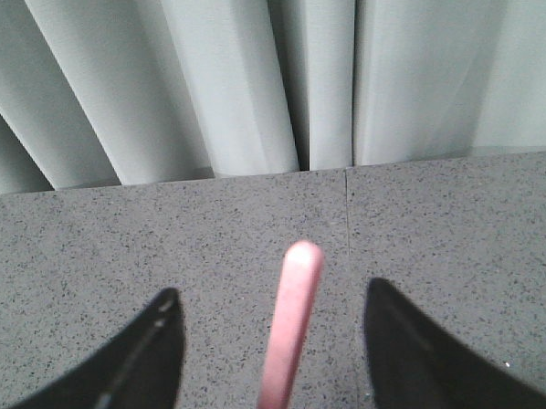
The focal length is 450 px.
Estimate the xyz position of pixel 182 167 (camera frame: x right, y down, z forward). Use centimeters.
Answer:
(-9.6, -3.9, 47.2)

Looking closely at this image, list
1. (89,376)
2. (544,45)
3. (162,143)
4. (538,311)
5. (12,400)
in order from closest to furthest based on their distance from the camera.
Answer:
(89,376) → (538,311) → (12,400) → (544,45) → (162,143)

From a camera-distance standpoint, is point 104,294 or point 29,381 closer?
point 29,381

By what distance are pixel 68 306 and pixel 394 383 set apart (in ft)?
1.103

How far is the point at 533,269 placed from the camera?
1.042 feet

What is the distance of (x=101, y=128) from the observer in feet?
1.346

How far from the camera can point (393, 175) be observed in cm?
40.3

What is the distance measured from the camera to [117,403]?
6.8 cm

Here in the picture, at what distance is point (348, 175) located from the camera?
413 millimetres

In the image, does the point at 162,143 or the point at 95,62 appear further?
the point at 162,143

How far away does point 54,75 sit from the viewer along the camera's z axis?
412mm

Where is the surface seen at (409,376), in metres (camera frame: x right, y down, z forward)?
(0.025, 0.031, 0.083)

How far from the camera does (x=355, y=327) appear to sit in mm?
311

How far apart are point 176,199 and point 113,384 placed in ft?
1.210

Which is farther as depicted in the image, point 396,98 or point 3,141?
point 3,141

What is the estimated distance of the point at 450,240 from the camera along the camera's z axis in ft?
1.135

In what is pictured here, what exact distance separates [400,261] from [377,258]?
0.66 inches

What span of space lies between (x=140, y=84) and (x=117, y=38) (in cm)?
4.4

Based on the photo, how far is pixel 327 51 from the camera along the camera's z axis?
340 millimetres

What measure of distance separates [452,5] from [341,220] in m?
0.181

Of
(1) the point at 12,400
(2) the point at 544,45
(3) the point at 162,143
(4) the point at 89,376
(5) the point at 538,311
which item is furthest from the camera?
(3) the point at 162,143

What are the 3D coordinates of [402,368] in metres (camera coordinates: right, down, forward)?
(0.025, 0.031, 0.087)

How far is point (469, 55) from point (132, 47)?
27.9cm
